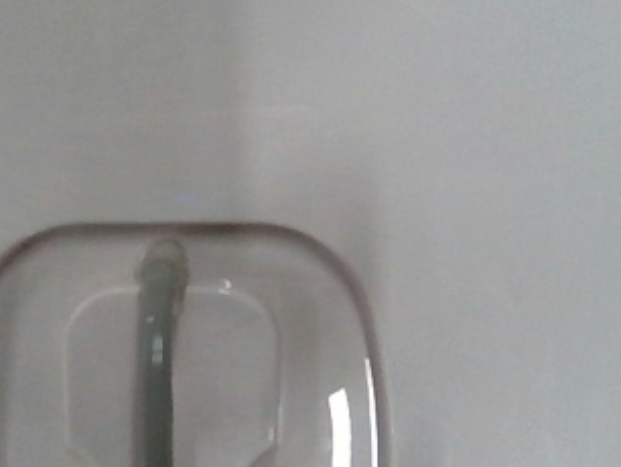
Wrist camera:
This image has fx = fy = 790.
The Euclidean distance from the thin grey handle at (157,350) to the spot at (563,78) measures 4.4 inches.
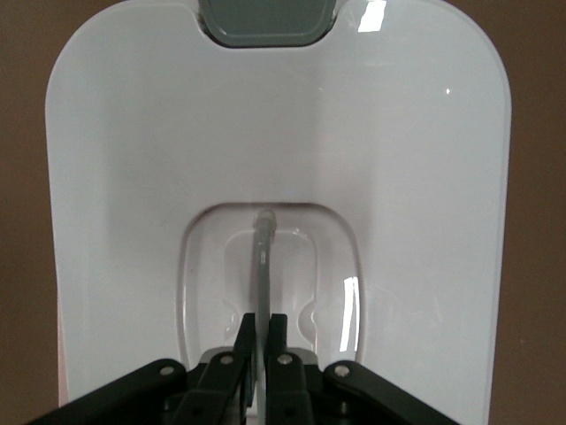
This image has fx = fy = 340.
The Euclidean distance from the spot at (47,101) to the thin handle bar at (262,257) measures 5.1 inches.
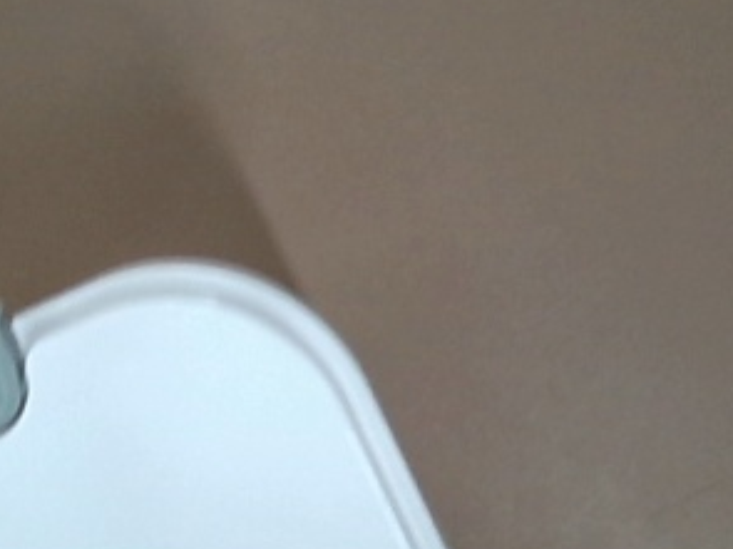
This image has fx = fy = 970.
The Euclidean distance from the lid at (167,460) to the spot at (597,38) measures 10.2 inches.
